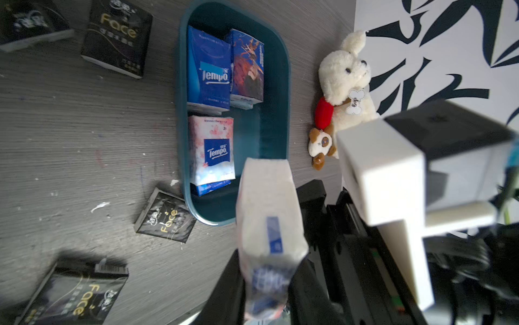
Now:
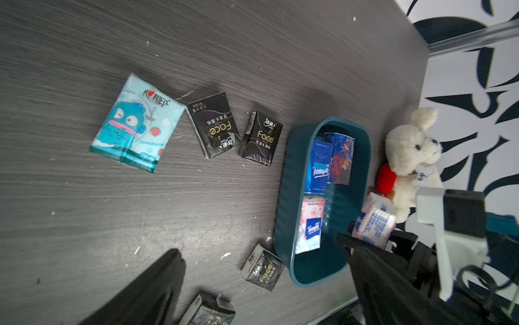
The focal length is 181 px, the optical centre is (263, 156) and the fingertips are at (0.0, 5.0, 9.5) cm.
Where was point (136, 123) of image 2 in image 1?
out of view
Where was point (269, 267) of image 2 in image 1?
[174, 213]
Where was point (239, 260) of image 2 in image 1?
[130, 211]
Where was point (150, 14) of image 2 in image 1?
out of view
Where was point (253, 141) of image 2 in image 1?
[94, 28]
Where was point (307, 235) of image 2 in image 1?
[209, 160]
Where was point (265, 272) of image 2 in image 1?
[168, 219]
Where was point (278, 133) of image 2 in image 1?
[145, 25]
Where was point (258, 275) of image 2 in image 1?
[156, 223]
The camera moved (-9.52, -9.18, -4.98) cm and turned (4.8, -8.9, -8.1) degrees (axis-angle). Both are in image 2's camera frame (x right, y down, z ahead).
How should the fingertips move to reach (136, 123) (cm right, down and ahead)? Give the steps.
Match in image 1: out of view, so can't triangulate
Estimated depth ≈ 16.6 cm
Right of the camera = (x − centre x) × depth ÷ focal length = (136 − 263) × 16.6 ÷ 181 = -11.6 cm
Down from the camera = (y − centre y) × depth ÷ focal length = (123 − 156) × 16.6 ÷ 181 = -3.0 cm
From the fingertips = (right, down, depth) − fingertips = (-11.6, -3.0, 16.6) − (0.0, 5.0, 9.5) = (-11.6, -8.0, 7.1) cm
If I closed now, would that point be between the fingertips? no
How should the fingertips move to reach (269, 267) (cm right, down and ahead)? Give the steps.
Match in image 1: (174, 213)
Lens distortion: small
Corrected for the turn = (174, 213) rotated by (-4.8, 8.9, 8.1) degrees = (197, 215)
Parallax in x = 197 − 269 = -72 px
Pixels from centre = 197 − 263 = -66 px
Depth = (focal length × move right − pixels from centre × move ahead) ÷ parallax = (181 × (-9.52) − (-66) × (-4.98)) ÷ (-72) = (-1723.12 − 328.68) ÷ (-72) = -2051.8 ÷ (-72) = 28.5 cm
Right of the camera ≈ 1.0 cm
Down from the camera ≈ 16.4 cm
From the fingertips = (right, down, depth) − fingertips = (1.0, 16.4, 28.5) − (0.0, 5.0, 9.5) = (1.0, 11.4, 19.0) cm
If I closed now, would that point be between the fingertips? no
